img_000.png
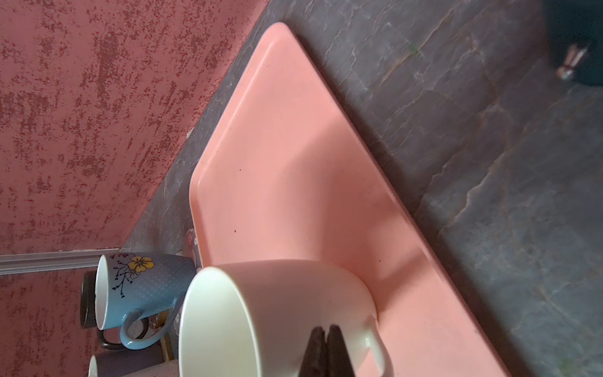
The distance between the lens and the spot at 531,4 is 13.0 cm.
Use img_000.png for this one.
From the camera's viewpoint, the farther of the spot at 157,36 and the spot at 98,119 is the spot at 98,119.
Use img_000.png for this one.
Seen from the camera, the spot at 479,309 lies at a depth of 13.9 cm.
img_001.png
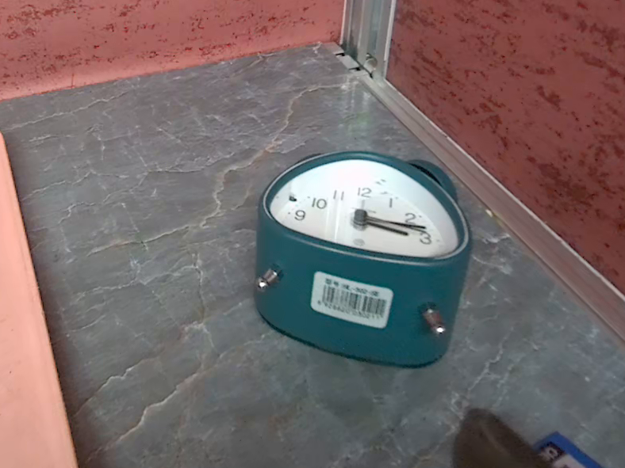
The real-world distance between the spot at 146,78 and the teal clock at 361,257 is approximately 28.0 cm.
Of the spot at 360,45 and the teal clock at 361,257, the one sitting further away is the spot at 360,45.
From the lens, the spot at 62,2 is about 38.6 cm away.
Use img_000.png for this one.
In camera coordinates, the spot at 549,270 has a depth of 11.9 cm.
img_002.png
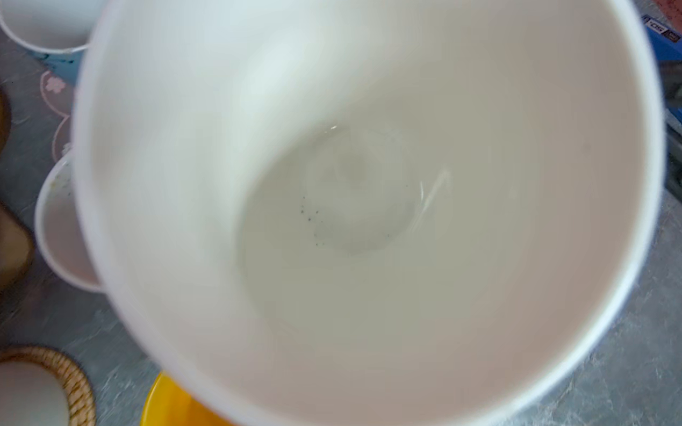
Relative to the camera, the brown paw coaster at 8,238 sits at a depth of 28.9 cm.
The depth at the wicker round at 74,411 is 27.4 cm.
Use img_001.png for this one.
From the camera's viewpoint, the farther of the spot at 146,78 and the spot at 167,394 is the spot at 146,78.
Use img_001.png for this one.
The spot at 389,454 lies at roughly 23.3 cm from the camera.
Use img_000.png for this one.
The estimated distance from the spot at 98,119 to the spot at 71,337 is 61.4 cm.
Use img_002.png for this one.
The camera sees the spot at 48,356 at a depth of 27.8 cm.
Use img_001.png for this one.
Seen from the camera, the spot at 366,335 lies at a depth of 24.0 cm.
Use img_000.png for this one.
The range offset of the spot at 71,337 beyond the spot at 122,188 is 13.6 cm.
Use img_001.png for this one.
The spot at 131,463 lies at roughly 21.4 cm from the camera.
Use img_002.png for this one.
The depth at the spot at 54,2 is 25.1 cm.
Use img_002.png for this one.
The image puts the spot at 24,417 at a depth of 22.9 cm.
